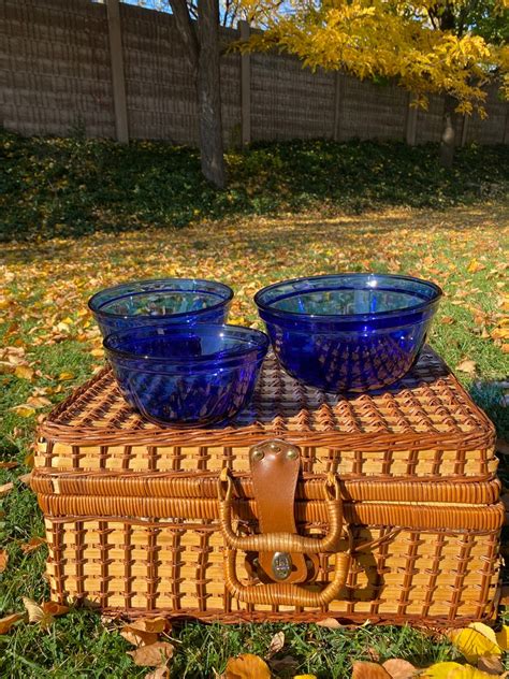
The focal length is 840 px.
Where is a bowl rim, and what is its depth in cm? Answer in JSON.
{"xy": [350, 317], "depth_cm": 84.9}
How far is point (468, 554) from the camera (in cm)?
78.4
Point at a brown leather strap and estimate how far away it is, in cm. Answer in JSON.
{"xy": [277, 503], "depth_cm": 76.0}
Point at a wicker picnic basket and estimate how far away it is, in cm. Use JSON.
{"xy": [276, 504], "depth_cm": 76.0}
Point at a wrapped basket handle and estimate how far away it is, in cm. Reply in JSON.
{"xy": [284, 546], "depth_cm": 75.5}
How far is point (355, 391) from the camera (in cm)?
87.3
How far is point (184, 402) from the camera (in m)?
0.80
